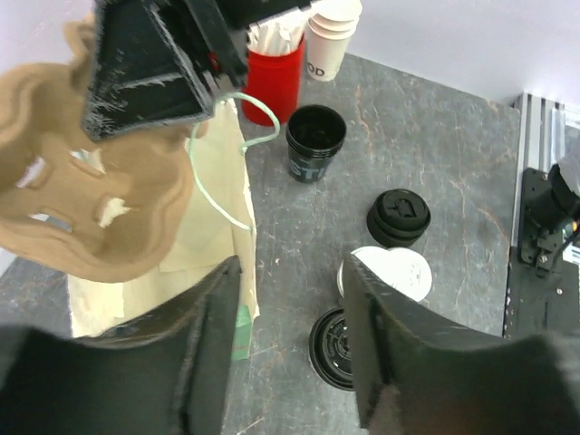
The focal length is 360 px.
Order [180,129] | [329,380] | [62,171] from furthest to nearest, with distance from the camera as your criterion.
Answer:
[329,380]
[180,129]
[62,171]

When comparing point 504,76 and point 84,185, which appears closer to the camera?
point 84,185

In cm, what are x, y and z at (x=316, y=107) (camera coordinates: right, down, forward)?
(3.3, -16.9, 53.9)

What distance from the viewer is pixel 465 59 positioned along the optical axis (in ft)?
2.415

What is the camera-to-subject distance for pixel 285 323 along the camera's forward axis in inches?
19.78

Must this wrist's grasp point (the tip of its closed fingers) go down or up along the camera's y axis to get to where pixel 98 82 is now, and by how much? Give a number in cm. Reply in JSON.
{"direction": "up", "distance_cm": 8.8}

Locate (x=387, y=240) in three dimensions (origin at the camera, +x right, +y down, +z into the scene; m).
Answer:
(0.143, 0.034, 0.552)

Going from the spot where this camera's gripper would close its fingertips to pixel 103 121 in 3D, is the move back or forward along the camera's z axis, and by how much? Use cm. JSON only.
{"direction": "forward", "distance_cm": 4.5}

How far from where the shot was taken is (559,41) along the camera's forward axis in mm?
658

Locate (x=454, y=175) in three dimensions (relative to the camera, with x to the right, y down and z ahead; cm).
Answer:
(29.1, -8.0, 64.7)

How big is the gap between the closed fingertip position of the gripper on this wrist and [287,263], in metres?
0.396

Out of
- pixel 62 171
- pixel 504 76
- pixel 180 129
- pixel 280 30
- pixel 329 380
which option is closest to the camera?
pixel 62 171

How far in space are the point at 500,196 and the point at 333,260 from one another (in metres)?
0.340

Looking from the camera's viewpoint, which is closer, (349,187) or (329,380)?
(329,380)

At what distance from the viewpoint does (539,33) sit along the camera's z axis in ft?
2.150

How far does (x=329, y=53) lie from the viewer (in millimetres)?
657

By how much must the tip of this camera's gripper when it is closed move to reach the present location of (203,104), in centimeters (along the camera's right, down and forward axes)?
(-4.4, -7.5, 2.7)

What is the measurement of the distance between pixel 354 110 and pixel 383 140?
8.6cm

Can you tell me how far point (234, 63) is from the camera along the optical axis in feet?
0.551

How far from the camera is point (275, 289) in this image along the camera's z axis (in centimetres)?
52.2

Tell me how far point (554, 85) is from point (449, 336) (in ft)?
2.900

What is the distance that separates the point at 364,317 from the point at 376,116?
2.129ft

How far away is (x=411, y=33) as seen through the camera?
727 millimetres

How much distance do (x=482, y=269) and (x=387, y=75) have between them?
1.435 feet

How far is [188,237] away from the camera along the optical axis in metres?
0.493

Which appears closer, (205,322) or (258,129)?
(205,322)

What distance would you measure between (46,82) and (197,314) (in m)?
0.163
